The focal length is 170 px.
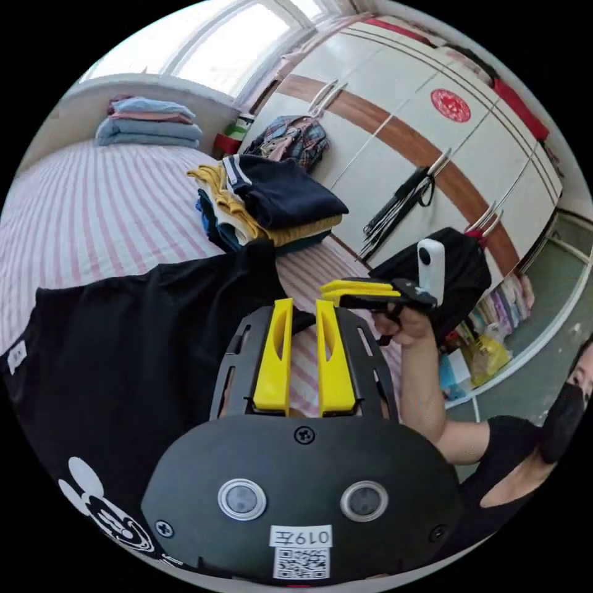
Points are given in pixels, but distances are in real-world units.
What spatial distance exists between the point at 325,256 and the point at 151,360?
0.48 m

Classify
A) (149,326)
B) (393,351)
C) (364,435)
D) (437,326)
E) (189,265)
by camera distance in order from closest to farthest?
(364,435)
(149,326)
(189,265)
(393,351)
(437,326)

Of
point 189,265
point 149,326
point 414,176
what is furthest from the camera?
point 414,176

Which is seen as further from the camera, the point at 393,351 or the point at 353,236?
the point at 353,236

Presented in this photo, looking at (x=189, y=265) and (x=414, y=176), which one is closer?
(x=189, y=265)

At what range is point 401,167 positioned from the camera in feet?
2.68

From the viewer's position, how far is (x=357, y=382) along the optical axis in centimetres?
6.9

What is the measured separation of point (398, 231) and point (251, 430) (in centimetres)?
129.4

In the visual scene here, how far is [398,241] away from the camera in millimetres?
1053

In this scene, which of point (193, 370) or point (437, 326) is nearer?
point (193, 370)

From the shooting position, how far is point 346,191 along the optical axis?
1041 mm

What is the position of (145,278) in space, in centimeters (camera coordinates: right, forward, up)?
(-21.4, 18.1, 3.1)

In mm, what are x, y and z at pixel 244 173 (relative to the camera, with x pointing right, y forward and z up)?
(-119, 302, 271)

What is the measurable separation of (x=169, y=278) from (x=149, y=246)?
106 mm

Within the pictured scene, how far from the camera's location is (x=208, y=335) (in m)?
0.19

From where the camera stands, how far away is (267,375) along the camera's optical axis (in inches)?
2.84

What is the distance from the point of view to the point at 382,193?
0.95 m

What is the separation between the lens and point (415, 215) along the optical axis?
0.92m

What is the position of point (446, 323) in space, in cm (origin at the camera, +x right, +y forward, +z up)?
(105.0, 98.2, -16.3)

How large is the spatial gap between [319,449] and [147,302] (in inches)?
9.24

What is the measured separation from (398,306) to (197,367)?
0.838 ft

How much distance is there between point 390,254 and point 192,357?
1.28m

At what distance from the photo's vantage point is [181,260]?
0.24 m
